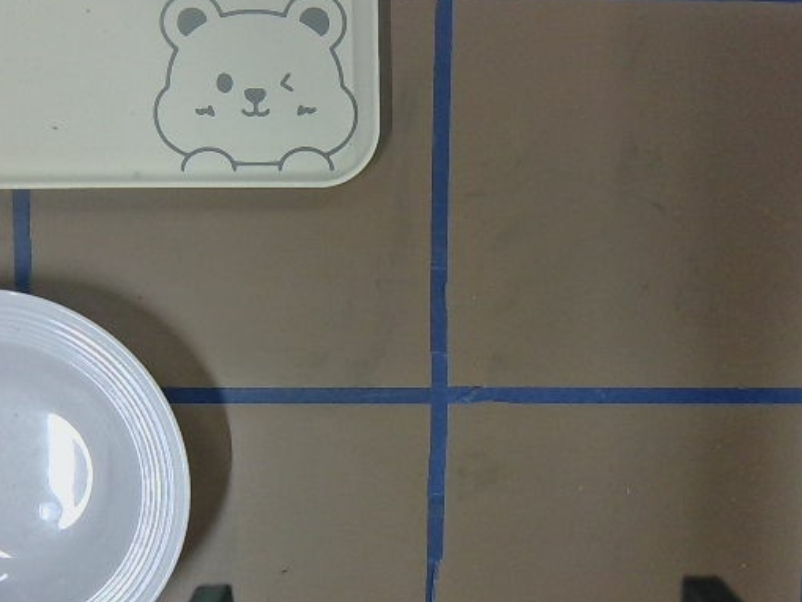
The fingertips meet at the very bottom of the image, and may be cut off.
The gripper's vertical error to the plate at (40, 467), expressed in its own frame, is 5 cm down.
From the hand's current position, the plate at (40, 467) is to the left.
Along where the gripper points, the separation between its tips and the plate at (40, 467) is 27 cm.
